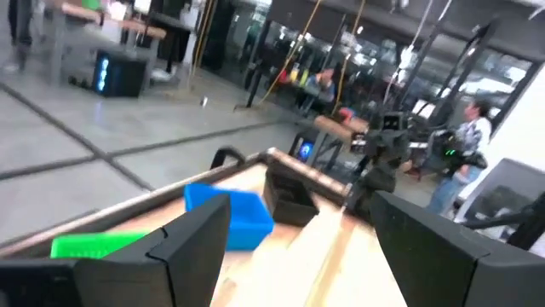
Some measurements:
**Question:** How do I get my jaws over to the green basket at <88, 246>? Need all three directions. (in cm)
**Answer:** 25.0 to the left, 17.1 down and 19.1 forward

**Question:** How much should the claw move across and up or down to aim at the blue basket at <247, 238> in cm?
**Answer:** 6.2 to the left and 25.4 down

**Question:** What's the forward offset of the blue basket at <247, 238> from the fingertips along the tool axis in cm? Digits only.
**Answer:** 32.2

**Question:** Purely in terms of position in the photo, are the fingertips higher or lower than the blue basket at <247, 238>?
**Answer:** higher

